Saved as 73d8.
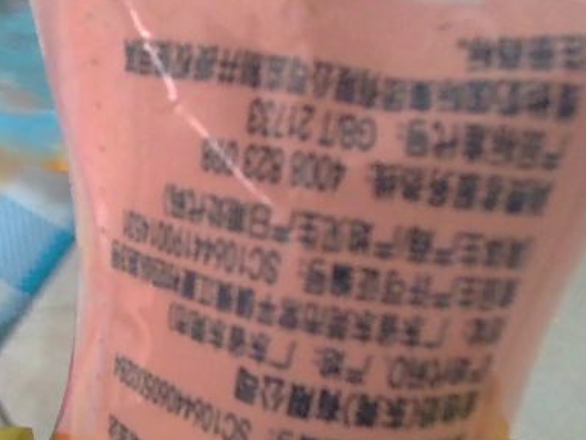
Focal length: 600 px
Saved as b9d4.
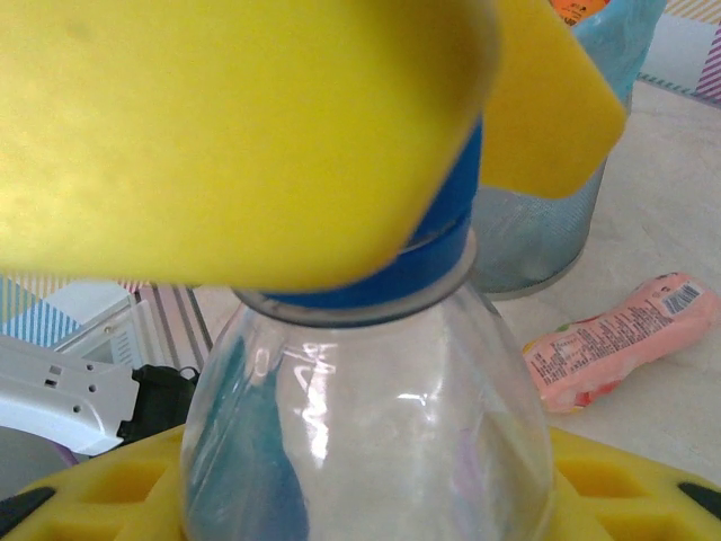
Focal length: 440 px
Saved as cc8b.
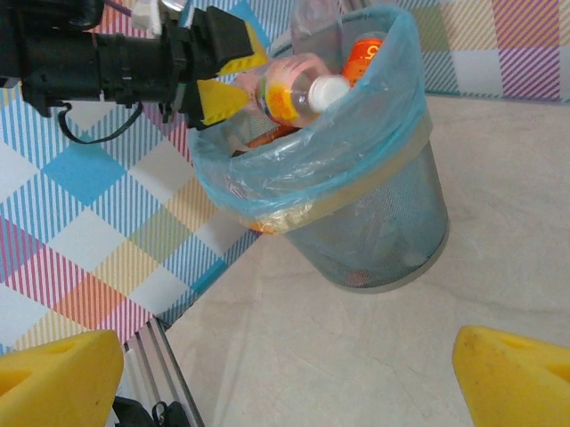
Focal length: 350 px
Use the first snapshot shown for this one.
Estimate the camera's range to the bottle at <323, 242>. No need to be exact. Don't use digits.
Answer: Six centimetres
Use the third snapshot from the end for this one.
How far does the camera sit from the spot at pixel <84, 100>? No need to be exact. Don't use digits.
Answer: Seven centimetres
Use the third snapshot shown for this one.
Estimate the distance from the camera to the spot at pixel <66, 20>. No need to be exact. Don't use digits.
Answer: Twenty-eight centimetres
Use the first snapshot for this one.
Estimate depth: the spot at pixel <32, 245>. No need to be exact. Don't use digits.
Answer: Sixty-six centimetres
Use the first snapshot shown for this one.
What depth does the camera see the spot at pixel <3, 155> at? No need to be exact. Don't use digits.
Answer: Sixty centimetres
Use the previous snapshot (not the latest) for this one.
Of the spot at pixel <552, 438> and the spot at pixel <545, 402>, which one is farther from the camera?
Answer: The spot at pixel <545, 402>
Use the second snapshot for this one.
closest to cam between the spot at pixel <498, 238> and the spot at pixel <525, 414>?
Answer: The spot at pixel <525, 414>
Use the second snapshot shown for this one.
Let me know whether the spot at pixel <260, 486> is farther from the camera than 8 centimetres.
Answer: No
